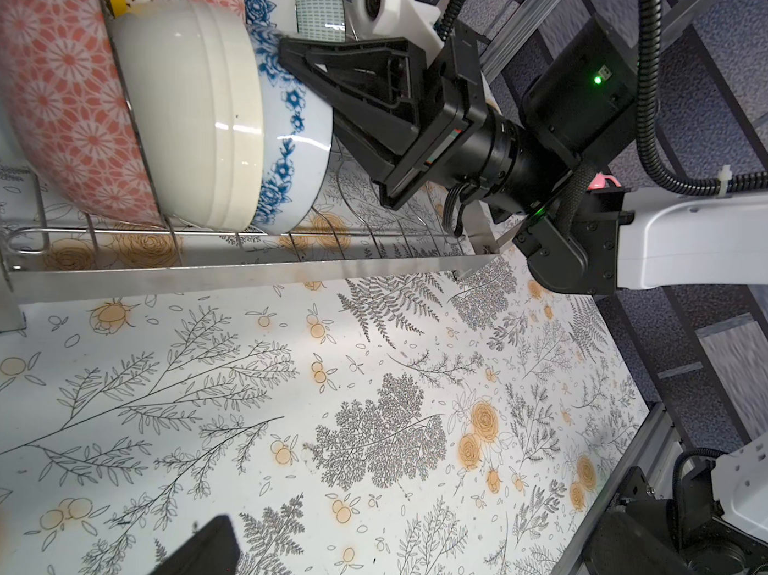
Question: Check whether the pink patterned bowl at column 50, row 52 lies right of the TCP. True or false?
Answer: false

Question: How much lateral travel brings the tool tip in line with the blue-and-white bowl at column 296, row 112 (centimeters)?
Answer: Best guess: 6.2 cm to the left.

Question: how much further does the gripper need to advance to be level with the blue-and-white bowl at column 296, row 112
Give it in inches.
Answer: About 6.3 in along the axis.

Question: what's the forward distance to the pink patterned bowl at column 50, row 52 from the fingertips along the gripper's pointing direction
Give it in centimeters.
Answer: Approx. 10.4 cm.

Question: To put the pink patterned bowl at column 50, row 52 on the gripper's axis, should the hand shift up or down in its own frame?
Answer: Go up.

